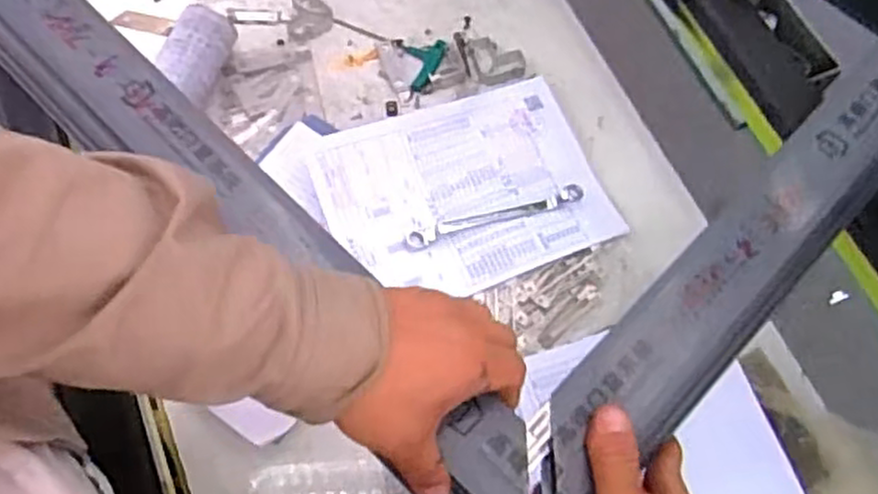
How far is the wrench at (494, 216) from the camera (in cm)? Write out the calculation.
Opposite edges: (405, 243), (582, 191)
True size parallel to the image plane ≈ 19.3 cm
Apparent size = √((582 − 405)² + (243 − 191)²) = 184 px
Focal length ≈ 740 px
Depth = focal length × true size / apparent size = 740 × 19.3 / 184 = 77.6 cm
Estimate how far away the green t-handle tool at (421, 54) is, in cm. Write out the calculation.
Opposite edges: (333, 22), (447, 45)
True size parallel to the image plane ≈ 14.0 cm
Apparent size = √((447 − 333)² + (45 − 22)²) = 116 px
Depth = focal length × true size / apparent size = 740 × 14.0 / 116 = 89.3 cm
